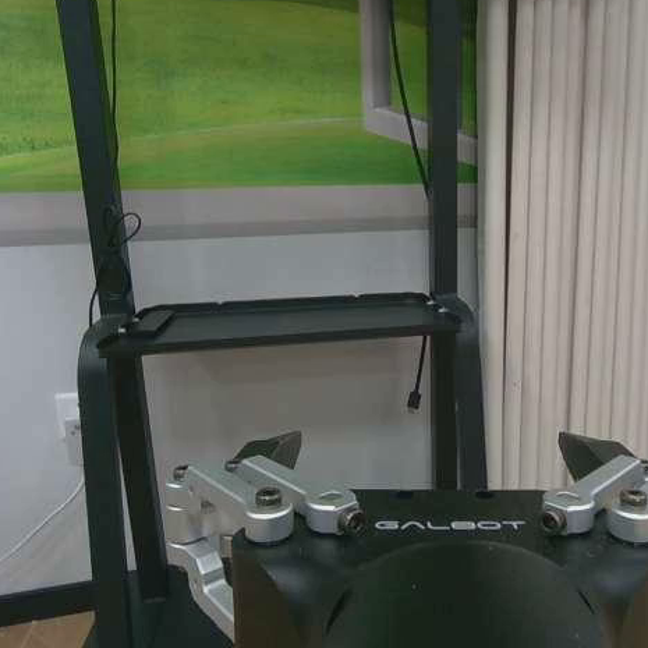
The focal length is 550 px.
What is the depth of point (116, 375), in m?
0.833
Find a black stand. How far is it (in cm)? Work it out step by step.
Pixel: (142, 606)
Opposite edges: (102, 314), (457, 296)
Apparent span = √((457 − 102)² + (314 − 296)²) = 355 px
Real span ≈ 54.6 cm
Depth = focal length × real span / apparent span = 550 × 54.6 / 355 = 84.6 cm
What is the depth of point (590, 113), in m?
0.923
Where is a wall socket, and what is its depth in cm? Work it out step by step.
Pixel: (66, 400)
Opposite edges: (66, 394), (72, 465)
Apparent span = √((72 − 66)² + (465 − 394)²) = 71 px
Real span ≈ 12.8 cm
Depth = focal length × real span / apparent span = 550 × 12.8 / 71 = 99.2 cm
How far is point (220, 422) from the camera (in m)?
1.027
